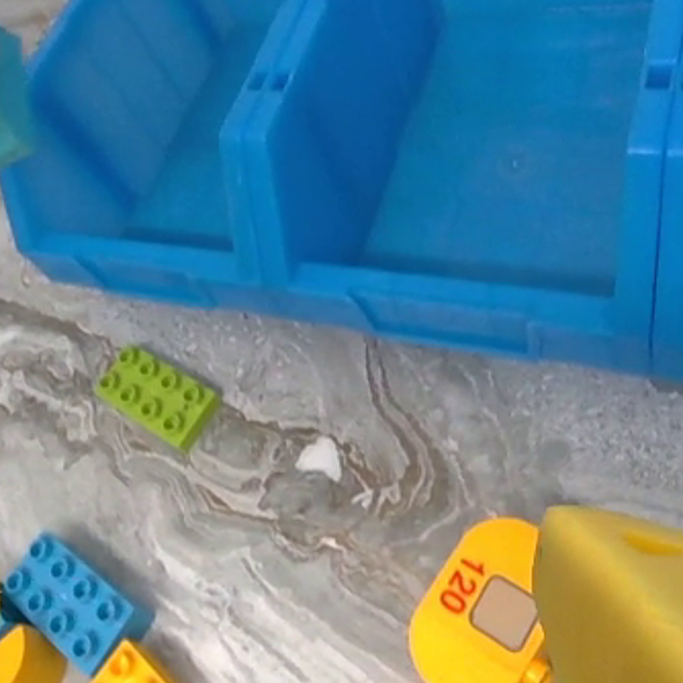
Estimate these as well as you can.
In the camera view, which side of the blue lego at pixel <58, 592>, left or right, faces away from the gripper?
left

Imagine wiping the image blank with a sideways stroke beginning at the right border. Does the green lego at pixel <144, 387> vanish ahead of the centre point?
no

